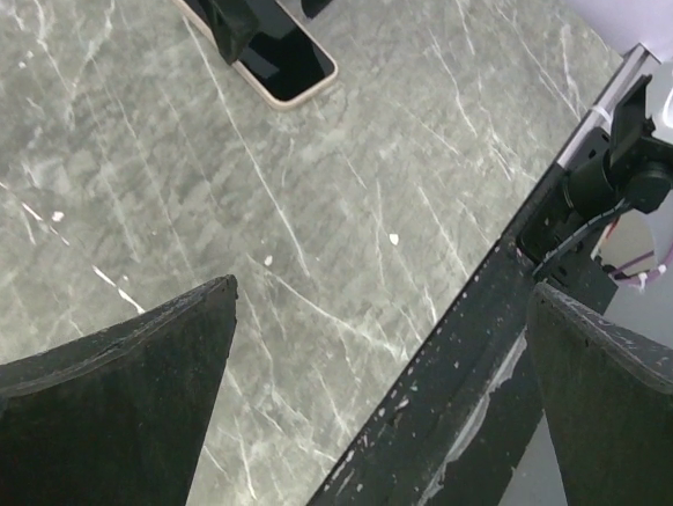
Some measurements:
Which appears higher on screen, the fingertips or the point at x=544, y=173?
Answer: the point at x=544, y=173
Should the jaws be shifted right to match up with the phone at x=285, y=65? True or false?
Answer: false
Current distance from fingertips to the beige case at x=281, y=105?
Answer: 31.5 cm
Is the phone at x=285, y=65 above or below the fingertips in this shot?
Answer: above
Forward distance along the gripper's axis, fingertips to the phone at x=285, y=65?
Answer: 30.2 cm
